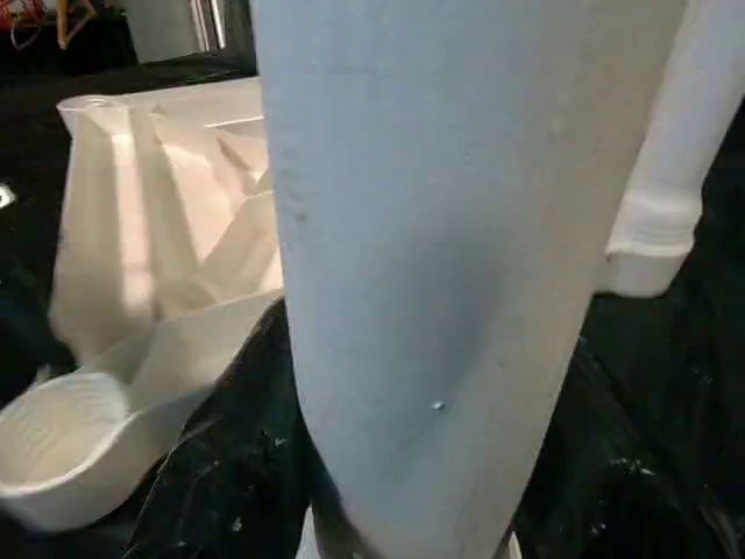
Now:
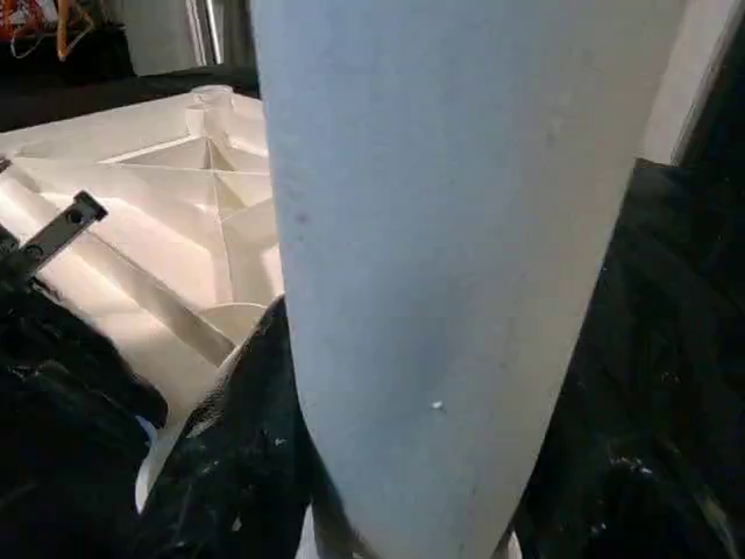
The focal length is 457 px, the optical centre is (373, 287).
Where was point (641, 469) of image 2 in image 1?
on the gripper
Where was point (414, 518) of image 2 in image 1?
out of view
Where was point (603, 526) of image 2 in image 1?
on the gripper
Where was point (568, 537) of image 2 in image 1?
on the gripper
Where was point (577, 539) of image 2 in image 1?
on the gripper
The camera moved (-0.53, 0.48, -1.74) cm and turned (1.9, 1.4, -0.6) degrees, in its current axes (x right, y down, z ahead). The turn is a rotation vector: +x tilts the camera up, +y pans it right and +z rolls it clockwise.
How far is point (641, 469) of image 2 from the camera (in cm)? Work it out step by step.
Same point in image 1: it moves with the camera, so can't triangulate
Depth by eye ≈ 5.7 cm
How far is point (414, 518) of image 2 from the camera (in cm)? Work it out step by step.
Same point in image 1: out of view, so can't triangulate
Depth by eye ≈ 6.9 cm
